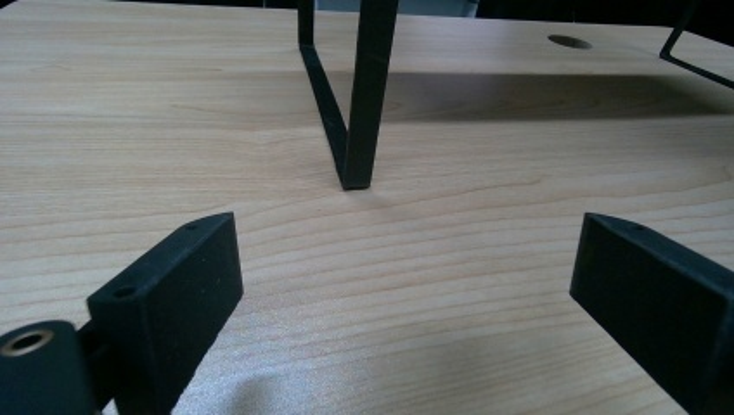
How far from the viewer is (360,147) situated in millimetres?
214

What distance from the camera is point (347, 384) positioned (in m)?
0.141

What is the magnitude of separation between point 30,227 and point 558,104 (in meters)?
0.412

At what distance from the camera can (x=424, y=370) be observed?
14.8 cm

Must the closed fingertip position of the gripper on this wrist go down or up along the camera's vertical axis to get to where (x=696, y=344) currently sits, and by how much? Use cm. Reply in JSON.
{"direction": "down", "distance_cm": 1.7}

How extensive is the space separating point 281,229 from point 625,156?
0.277 metres

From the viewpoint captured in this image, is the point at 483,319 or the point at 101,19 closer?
the point at 483,319

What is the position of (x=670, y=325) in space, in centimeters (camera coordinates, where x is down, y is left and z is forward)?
(2.3, -5.9, 7.2)

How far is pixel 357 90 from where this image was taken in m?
0.188

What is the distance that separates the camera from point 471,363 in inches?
5.99

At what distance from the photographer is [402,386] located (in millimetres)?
143

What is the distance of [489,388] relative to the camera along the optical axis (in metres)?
0.145

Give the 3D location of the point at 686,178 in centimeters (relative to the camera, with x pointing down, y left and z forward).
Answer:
(-2.2, -24.1, 28.1)

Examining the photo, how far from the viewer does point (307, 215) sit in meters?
0.211

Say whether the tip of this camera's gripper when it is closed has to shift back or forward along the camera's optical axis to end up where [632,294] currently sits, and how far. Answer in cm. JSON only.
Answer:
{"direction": "back", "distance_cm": 3.2}

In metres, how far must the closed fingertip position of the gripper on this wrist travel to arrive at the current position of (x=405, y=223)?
0.100

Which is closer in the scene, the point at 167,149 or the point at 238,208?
the point at 238,208

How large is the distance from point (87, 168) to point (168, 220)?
75 millimetres

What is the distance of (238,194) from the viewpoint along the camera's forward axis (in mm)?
219

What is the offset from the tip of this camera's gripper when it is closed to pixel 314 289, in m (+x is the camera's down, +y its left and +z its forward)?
(0.030, 0.034, 0.059)

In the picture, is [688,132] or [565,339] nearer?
[565,339]

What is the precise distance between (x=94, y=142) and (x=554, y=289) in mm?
292

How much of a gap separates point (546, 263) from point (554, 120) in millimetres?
193

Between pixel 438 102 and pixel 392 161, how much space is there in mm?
113

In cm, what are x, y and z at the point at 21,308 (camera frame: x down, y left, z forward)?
(4.1, 14.0, 15.1)

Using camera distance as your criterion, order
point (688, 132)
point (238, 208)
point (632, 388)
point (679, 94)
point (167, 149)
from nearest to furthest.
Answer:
point (632, 388) → point (238, 208) → point (167, 149) → point (688, 132) → point (679, 94)

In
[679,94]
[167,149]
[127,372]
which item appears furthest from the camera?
[679,94]
